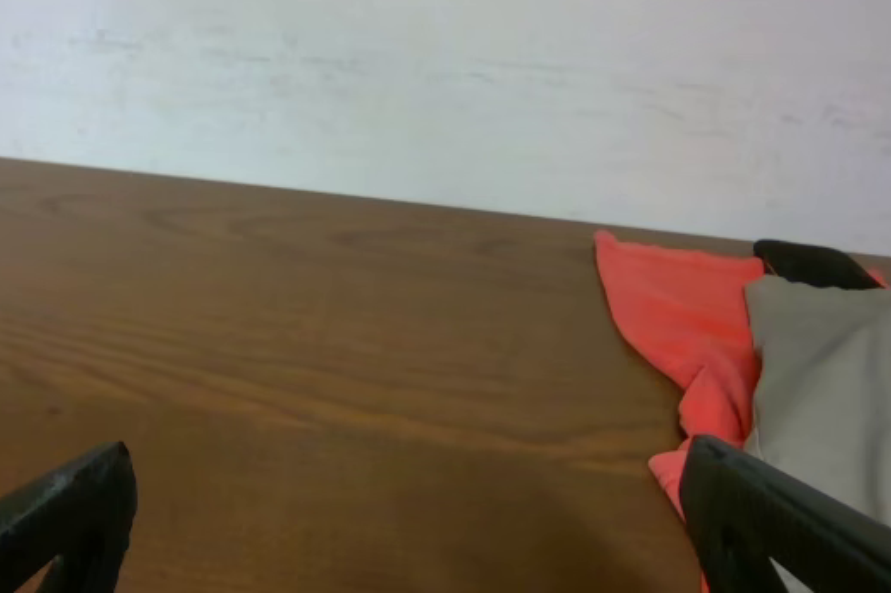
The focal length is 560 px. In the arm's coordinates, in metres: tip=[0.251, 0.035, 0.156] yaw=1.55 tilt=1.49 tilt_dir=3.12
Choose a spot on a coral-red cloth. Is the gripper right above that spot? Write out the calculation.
Coral-red cloth: at (673, 286)
Where the gripper would land: below the picture
Gap right in the picture ≈ 0.232 m
Gap up in the picture ≈ 0.344 m
Picture right, in the arm's axes = (cos(yaw), sin(yaw)) = (cos(1.55), sin(1.55)) = (0.021, 1.000)
Picture up, in the arm's axes = (-sin(yaw), cos(yaw)) = (-1.000, 0.021)
Move = gap right * picture right + gap up * picture up = 0.232 * (0.021, 1.000) + 0.344 * (-1.000, 0.021) = (-0.339, 0.239) m
New position = tip + move = (0.251, 0.035) + (-0.339, 0.239) = (-0.088, 0.274) m
Distance to move = sqrt((-0.339)^2 + 0.239^2) = 0.415 m
Lined up (within 0.02 m)? 0.415 >= 0.02, so no
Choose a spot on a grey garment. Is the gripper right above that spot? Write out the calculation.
Grey garment: at (857, 392)
Where the gripper would land: below the picture
Gap right in the picture ≈ 0.243 m
Gap up in the picture ≈ 0.162 m
Picture right, in the arm's axes = (cos(yaw), sin(yaw)) = (cos(1.55), sin(1.55)) = (0.021, 1.000)
Picture up, in the arm's axes = (-sin(yaw), cos(yaw)) = (-1.000, 0.021)
Move = gap right * picture right + gap up * picture up = 0.243 * (0.021, 1.000) + 0.162 * (-1.000, 0.021) = (-0.157, 0.246) m
New position = tip + move = (0.251, 0.035) + (-0.157, 0.246) = (0.094, 0.281) m
Distance to move = sqrt((-0.157)^2 + 0.246^2) = 0.292 m
Lined up (within 0.02 m)? 0.292 >= 0.02, so no
